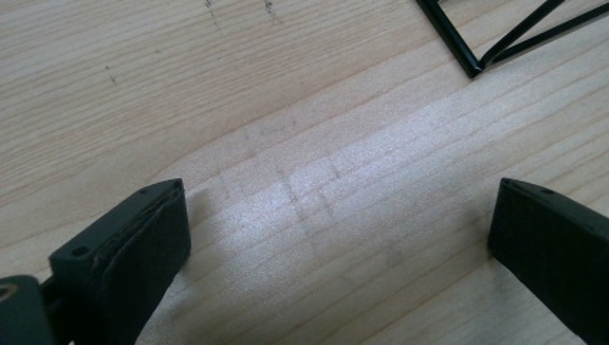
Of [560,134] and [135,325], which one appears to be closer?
[135,325]

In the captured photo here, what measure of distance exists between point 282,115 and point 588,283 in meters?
0.090

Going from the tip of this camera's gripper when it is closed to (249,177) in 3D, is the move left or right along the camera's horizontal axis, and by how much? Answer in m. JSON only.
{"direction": "left", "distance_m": 0.028}

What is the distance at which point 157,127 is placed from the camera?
0.109 metres

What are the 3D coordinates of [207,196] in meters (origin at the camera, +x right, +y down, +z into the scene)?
(-0.032, 0.008, 0.103)

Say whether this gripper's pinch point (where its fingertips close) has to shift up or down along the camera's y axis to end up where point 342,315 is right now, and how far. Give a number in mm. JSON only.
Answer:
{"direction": "down", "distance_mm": 35}

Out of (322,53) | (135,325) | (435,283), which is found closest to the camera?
(135,325)

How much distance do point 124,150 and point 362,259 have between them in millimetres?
88

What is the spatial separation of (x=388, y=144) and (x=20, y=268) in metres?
0.125

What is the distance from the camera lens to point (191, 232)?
0.100m

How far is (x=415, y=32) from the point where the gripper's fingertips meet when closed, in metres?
0.068

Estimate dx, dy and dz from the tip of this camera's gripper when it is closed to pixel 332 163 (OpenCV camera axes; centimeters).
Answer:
(0.0, -1.1, -0.9)

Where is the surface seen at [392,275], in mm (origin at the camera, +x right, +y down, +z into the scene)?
(27, 31, 94)

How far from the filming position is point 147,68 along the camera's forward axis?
0.115m

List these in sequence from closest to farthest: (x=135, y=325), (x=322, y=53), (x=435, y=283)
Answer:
1. (x=135, y=325)
2. (x=435, y=283)
3. (x=322, y=53)

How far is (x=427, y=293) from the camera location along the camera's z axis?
92 mm

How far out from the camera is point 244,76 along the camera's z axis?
0.114m

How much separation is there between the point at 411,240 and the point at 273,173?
0.160ft

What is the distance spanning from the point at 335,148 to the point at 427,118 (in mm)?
34

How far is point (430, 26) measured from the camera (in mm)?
117

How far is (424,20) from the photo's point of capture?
4.64 inches

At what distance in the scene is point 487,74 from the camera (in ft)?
0.365

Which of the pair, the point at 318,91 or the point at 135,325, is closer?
the point at 135,325

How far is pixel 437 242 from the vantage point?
0.315 feet

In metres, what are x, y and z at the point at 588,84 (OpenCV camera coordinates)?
(0.100, -0.031, 0.109)
